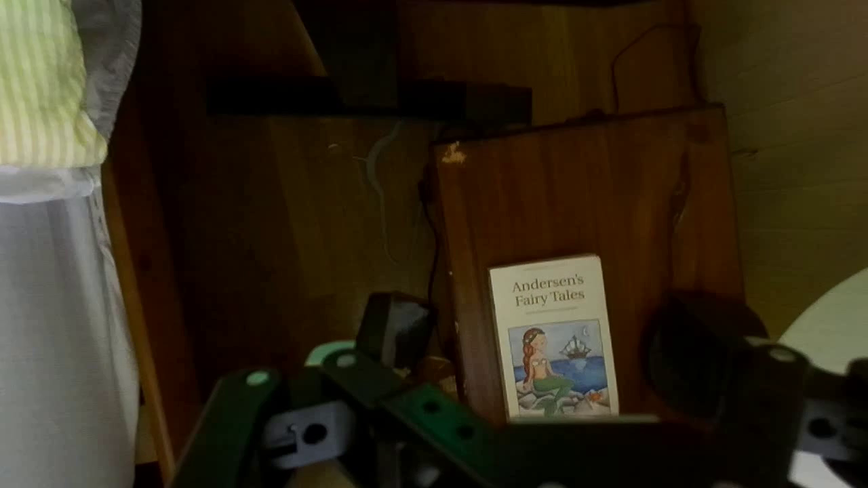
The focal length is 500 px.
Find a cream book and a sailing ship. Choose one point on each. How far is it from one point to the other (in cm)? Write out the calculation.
Cream book: at (546, 292), depth: about 57.4 cm
Sailing ship: at (577, 350), depth: about 57.5 cm
Difference in the image plane: about 7.5 cm
Depth difference = 57.5 - 57.4 = 0.1 cm
Distance = sqrt(difference in the image plane^2 + depth difference^2) = sqrt(7.5^2 + 0.1^2) = 7.5 cm
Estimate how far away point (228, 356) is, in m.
1.099
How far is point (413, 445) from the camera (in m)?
0.089
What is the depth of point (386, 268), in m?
1.110
